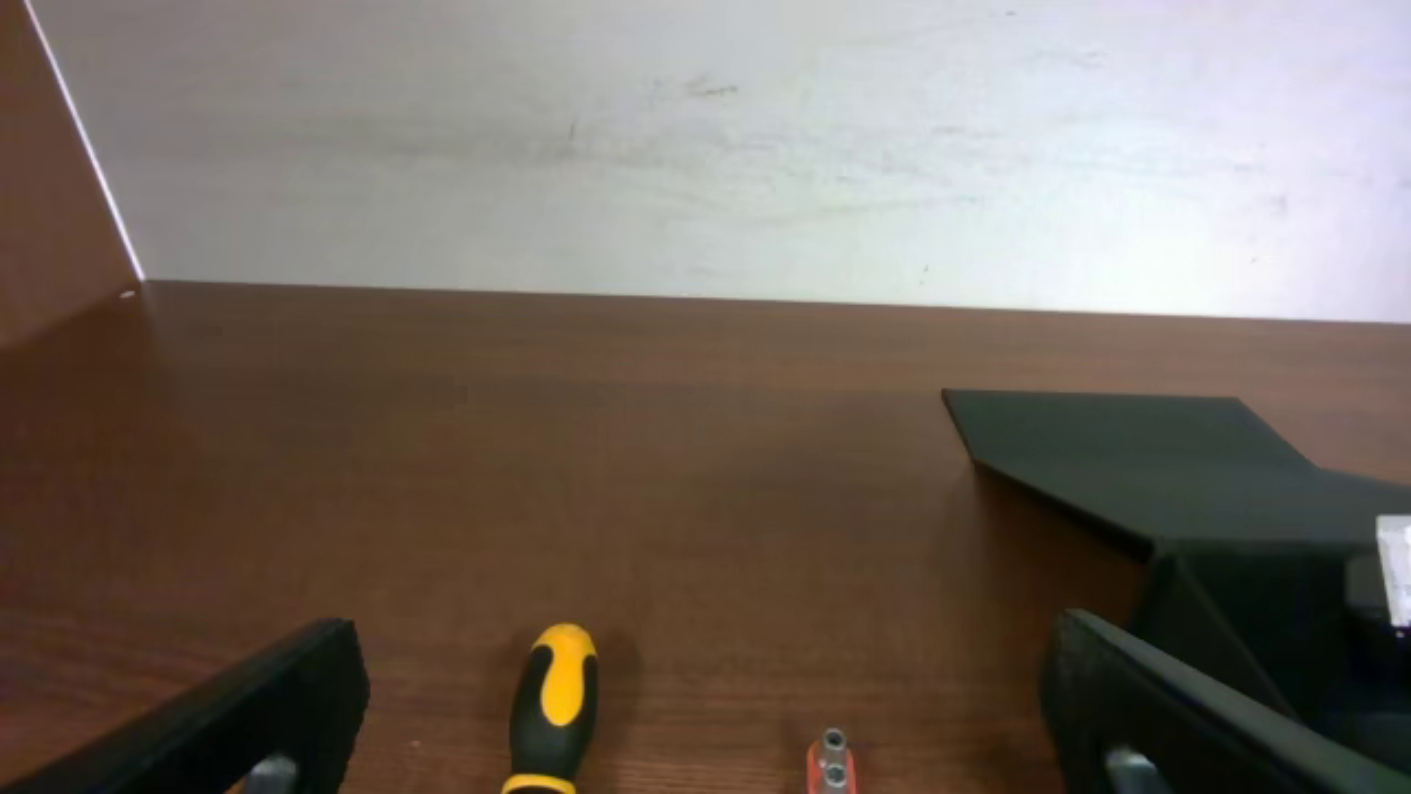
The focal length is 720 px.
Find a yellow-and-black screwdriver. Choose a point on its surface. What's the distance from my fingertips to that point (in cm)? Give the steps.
Where the fingertips would meet: at (701, 652), depth ~ 9.5 cm
Yellow-and-black screwdriver: at (556, 698), depth ~ 24.8 cm
Forward = object depth - fingertip depth = 24.8 - 9.5 = 15.3 cm
Right of the fingertips ~ -5.2 cm
Down from the fingertips ~ 7.0 cm
Straight-line distance = sqrt(forward**2 + right**2 + down**2) = sqrt(15.3**2 + (-5.2)**2 + 7.0**2) = 17.6 cm
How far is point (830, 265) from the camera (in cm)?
60.7
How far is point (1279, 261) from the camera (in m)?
0.589
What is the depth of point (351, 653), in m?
0.093
